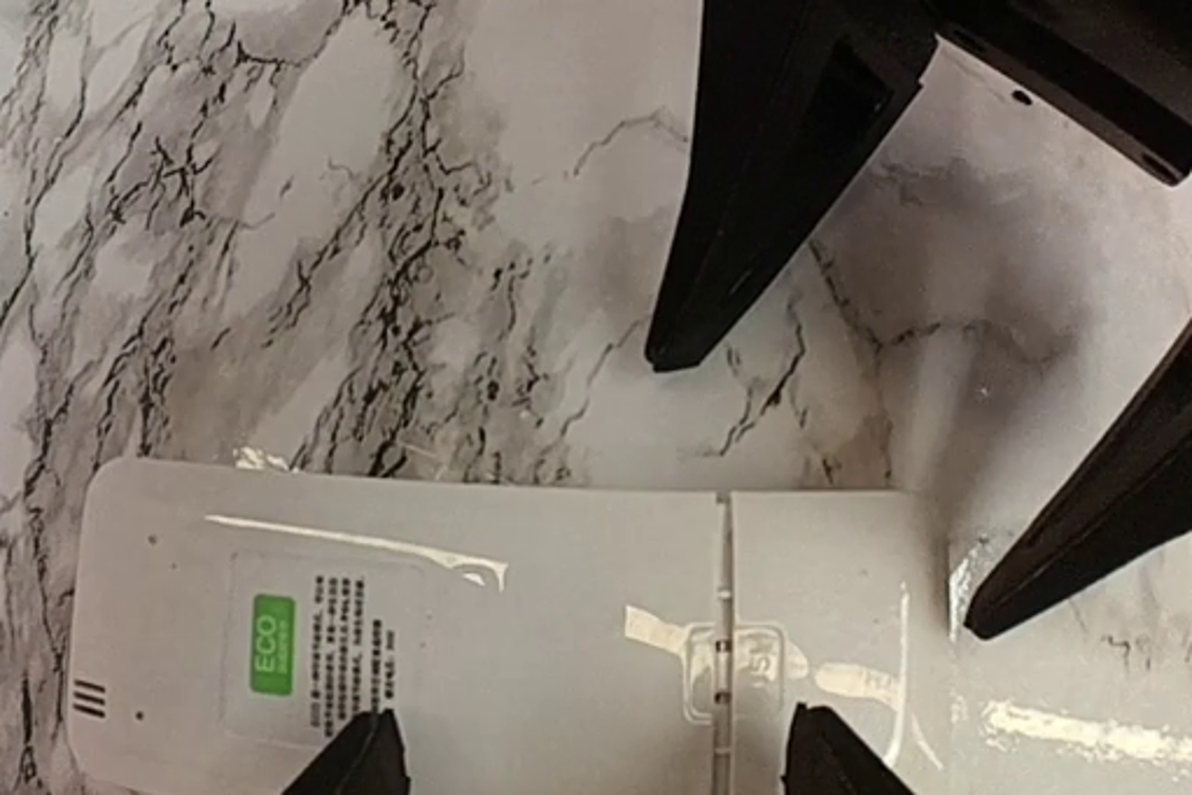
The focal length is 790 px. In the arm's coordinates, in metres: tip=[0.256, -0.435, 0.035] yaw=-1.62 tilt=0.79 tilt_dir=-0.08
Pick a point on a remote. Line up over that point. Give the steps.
Remote: pixel (528, 658)
Going straight down, the gripper lands at: (595, 736)
Error right in the picture: about -0.010 m
Error up in the picture: about 0.012 m
Picture right, in the arm's axes = (cos(yaw), sin(yaw)) = (cos(-1.62), sin(-1.62)) = (-0.049, -0.999)
Picture up, in the arm's axes = (-sin(yaw), cos(yaw)) = (0.999, -0.049)
Move = error right * picture right + error up * picture up = -0.010 * (-0.049, -0.999) + 0.012 * (0.999, -0.049) = (0.012, 0.009) m
Goal = tip + move = (0.256, -0.435) + (0.012, 0.009) = (0.268, -0.426) m
Distance to move = sqrt(0.012^2 + 0.009^2) = 0.015 m
Lined up before moving (within 0.02 m)? 0.015 < 0.02, so yes
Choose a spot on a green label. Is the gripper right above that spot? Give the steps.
Green label: pixel (271, 642)
Going straight down, the gripper lands at: (595, 736)
Error right in the picture: about -0.048 m
Error up in the picture: about 0.013 m
Picture right, in the arm's axes = (cos(yaw), sin(yaw)) = (cos(-1.62), sin(-1.62)) = (-0.049, -0.999)
Picture up, in the arm's axes = (-sin(yaw), cos(yaw)) = (0.999, -0.049)
Move = error right * picture right + error up * picture up = -0.048 * (-0.049, -0.999) + 0.013 * (0.999, -0.049) = (0.015, 0.047) m
Goal = tip + move = (0.256, -0.435) + (0.015, 0.047) = (0.271, -0.388) m
Distance to move = sqrt(0.015^2 + 0.047^2) = 0.049 m
Lined up (within 0.02 m)? 0.049 >= 0.02, so no
